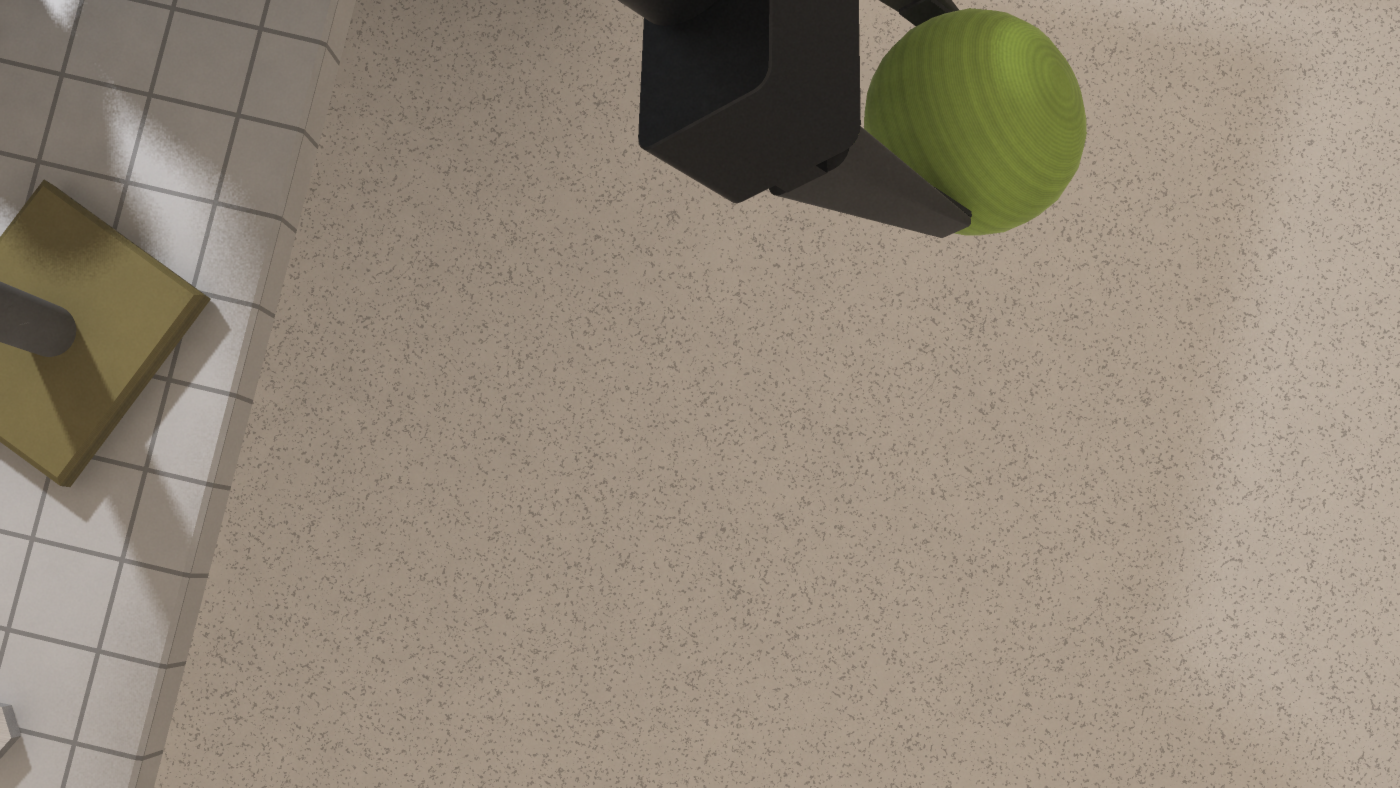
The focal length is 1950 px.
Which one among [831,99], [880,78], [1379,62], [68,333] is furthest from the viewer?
[1379,62]

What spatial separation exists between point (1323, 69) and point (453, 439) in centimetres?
70.0

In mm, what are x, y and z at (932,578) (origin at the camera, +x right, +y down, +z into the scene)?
(169, 134, 1414)

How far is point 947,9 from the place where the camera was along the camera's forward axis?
23.73 inches

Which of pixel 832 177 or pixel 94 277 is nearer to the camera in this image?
pixel 832 177

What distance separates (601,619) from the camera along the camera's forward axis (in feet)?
4.63

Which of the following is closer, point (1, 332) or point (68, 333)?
point (1, 332)

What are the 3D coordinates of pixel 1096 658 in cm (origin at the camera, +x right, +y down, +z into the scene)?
(28.7, 19.1, 140.9)

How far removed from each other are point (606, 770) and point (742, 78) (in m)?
0.97

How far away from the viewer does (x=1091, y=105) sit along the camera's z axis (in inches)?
56.92

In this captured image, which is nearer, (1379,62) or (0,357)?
(0,357)

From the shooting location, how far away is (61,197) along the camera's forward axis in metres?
0.68

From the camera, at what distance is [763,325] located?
143.1 centimetres

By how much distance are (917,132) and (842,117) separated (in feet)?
0.22

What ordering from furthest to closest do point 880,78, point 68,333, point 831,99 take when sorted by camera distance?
point 68,333, point 880,78, point 831,99

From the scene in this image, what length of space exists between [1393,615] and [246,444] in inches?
33.17

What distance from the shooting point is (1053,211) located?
143.9cm

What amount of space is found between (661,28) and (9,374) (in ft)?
0.93

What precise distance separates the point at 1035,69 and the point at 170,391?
0.32 metres

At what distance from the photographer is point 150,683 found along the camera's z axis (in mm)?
676

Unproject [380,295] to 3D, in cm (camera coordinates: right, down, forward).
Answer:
(-23.5, -7.2, 143.2)

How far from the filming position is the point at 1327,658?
1.41 metres

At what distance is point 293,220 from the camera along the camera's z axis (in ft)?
2.33
